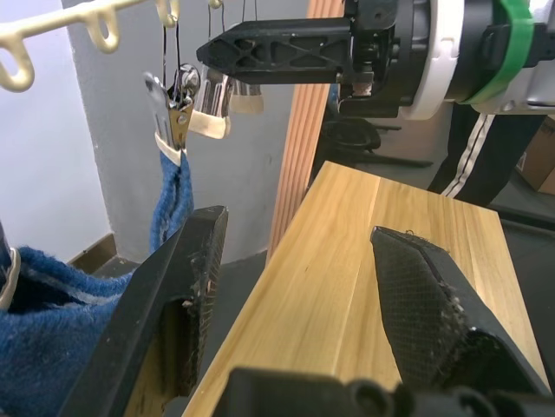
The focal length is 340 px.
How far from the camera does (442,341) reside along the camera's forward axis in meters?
0.066

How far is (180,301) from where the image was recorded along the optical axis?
6.2 cm

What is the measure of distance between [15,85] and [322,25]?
11.8 centimetres

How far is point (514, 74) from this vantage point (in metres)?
0.139

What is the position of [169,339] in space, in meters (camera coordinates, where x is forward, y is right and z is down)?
(0.063, -0.020, 0.024)

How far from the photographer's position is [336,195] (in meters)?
0.562

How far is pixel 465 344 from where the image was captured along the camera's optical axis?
0.200ft

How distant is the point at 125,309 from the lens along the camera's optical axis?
60 millimetres

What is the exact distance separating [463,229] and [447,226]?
2.1 cm

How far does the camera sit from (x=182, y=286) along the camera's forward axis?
0.209 feet

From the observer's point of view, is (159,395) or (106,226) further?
(106,226)

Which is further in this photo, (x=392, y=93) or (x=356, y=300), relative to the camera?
(x=356, y=300)

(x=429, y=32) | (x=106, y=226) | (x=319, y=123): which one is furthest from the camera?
(x=106, y=226)

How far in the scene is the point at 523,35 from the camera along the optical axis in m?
0.130

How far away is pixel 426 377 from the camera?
69 mm

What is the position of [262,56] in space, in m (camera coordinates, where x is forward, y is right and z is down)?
(0.149, -0.006, -0.067)

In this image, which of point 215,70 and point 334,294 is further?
point 334,294

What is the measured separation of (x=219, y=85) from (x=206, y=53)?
2.0cm

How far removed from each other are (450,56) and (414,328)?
0.116m

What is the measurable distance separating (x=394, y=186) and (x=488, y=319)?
553 mm

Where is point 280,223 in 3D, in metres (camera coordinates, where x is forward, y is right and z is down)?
(0.616, 0.009, 0.027)

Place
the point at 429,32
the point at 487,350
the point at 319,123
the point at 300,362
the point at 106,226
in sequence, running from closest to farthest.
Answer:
the point at 487,350
the point at 429,32
the point at 300,362
the point at 319,123
the point at 106,226

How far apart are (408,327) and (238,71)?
12.7 centimetres
